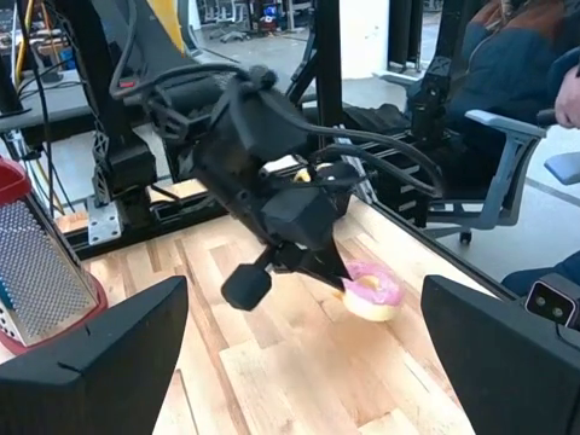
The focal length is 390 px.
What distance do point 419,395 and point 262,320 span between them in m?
0.184

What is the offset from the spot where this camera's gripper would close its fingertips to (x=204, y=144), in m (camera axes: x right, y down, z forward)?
(-0.081, -0.085, 0.234)

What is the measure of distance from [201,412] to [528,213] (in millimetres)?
2037

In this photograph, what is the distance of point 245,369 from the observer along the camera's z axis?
15.81 inches

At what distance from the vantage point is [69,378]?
0.177ft

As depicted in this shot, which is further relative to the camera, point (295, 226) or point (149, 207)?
point (149, 207)

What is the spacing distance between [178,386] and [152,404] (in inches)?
13.53

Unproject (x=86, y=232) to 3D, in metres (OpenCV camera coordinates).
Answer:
(-0.333, 0.025, 0.620)

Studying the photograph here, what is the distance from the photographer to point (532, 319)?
0.260ft

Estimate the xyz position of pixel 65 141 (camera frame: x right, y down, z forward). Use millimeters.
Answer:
(-497, -167, 841)

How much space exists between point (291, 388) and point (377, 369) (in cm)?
8.8

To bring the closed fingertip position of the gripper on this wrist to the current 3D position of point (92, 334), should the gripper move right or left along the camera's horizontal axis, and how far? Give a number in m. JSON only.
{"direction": "left", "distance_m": 0.040}

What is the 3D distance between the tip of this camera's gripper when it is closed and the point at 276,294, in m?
0.394

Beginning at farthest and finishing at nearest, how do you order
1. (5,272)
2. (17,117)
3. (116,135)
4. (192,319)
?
(17,117), (116,135), (192,319), (5,272)

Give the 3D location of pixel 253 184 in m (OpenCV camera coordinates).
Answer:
(-0.035, -0.031, 0.363)

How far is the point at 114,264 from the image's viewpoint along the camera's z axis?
57.1 centimetres

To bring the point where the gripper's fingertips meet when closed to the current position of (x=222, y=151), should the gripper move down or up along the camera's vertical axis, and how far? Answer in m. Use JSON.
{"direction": "up", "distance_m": 0.077}

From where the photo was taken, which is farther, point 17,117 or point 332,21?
point 17,117

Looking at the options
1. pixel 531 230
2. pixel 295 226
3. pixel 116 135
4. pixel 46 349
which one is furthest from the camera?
pixel 531 230

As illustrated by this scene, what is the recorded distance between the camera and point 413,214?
88.1cm

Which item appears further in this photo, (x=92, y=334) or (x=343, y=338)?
(x=343, y=338)

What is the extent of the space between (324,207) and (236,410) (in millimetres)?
208

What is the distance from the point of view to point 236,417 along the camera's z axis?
358mm

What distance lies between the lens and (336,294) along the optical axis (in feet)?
1.515

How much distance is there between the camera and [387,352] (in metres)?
0.408

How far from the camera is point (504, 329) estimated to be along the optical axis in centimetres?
7.7

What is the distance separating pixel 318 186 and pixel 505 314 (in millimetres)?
261
